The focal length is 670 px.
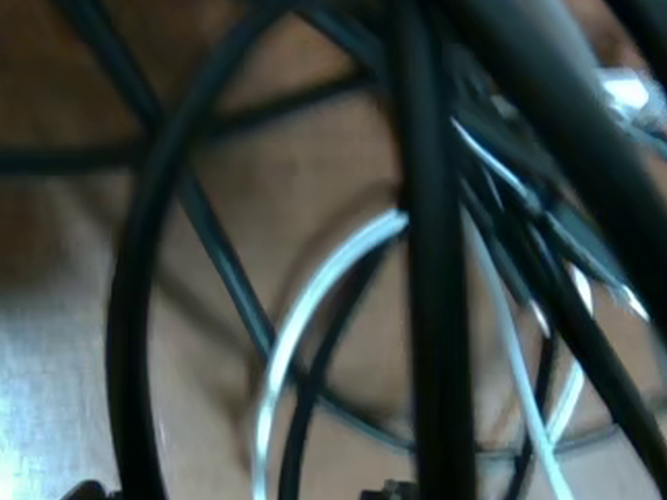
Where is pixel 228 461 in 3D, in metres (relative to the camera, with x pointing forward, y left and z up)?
(0.148, 0.024, -0.048)

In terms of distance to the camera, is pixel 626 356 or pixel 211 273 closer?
pixel 211 273

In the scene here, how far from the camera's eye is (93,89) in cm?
11.3

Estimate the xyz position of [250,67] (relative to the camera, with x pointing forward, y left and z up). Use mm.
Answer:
(128, 16, 35)

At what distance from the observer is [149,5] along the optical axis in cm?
11.5

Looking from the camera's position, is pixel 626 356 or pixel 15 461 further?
pixel 626 356

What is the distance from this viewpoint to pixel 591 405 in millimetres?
222

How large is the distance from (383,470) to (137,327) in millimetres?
84

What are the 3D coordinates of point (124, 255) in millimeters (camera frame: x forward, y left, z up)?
(123, 39, -1)

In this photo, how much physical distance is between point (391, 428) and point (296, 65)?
95 mm

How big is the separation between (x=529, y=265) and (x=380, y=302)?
4.3cm

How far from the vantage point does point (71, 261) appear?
117 mm

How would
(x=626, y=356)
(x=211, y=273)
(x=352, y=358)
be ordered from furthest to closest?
(x=626, y=356)
(x=352, y=358)
(x=211, y=273)

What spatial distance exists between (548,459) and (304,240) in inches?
4.87

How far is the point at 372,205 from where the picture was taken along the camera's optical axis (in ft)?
0.505

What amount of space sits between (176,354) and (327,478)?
0.189ft

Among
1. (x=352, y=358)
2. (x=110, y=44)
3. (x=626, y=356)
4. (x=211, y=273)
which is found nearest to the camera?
(x=110, y=44)

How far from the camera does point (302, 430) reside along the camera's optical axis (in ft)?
0.520

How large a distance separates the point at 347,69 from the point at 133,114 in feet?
0.152

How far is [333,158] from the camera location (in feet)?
0.475

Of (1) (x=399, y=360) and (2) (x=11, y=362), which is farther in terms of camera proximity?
(1) (x=399, y=360)

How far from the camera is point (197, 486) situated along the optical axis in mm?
145

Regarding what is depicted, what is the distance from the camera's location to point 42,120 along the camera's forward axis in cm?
10.9
